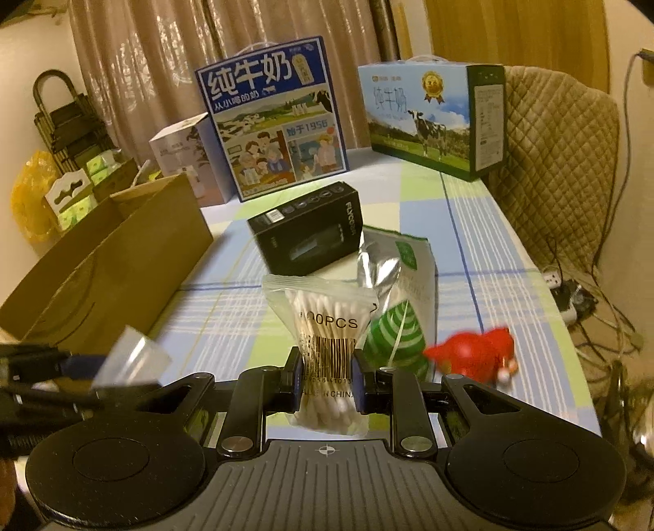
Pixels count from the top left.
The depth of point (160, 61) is 47.1 in.
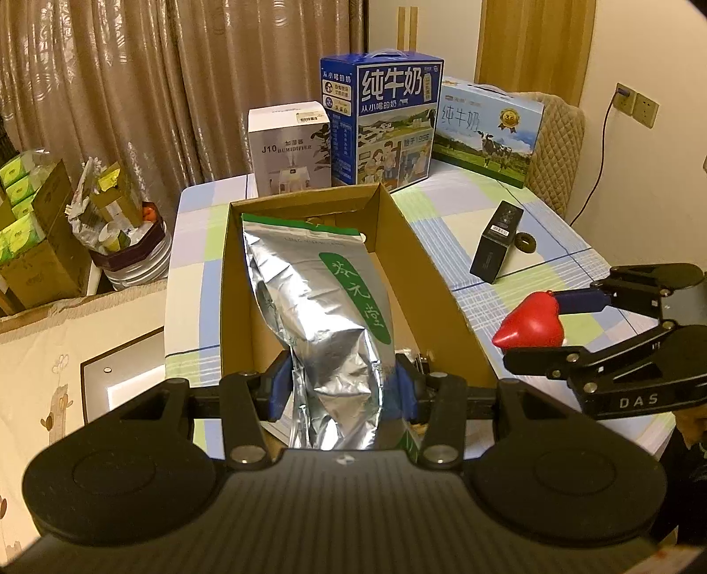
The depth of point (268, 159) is 20.1 in.
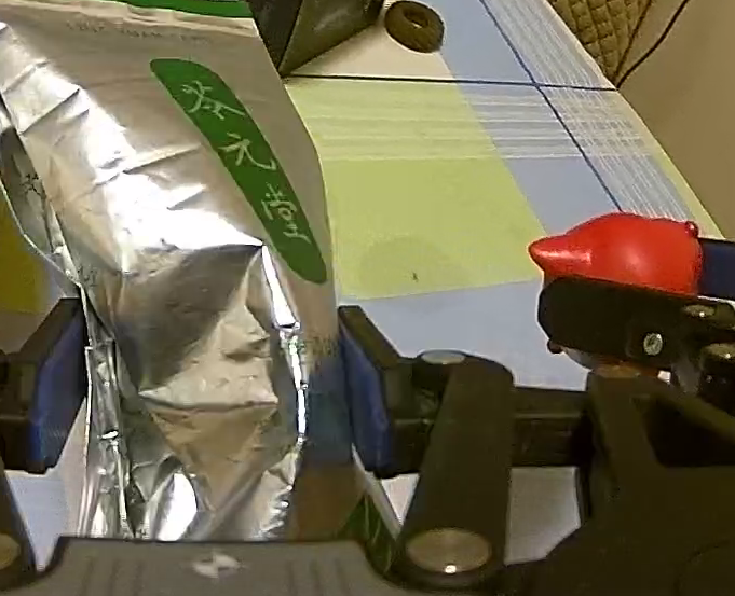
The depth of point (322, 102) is 19.4 in.
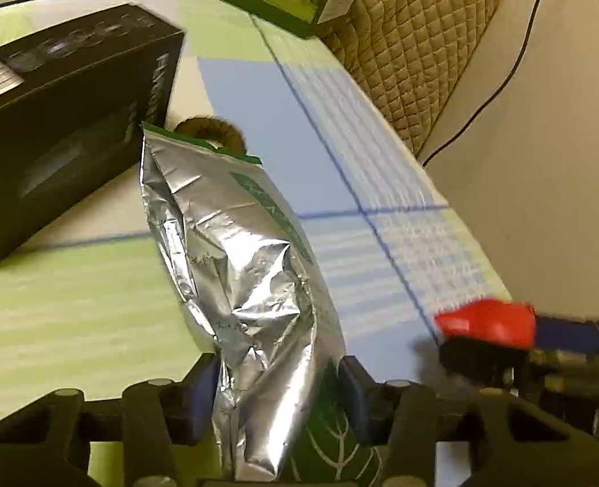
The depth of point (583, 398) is 3.9 in.
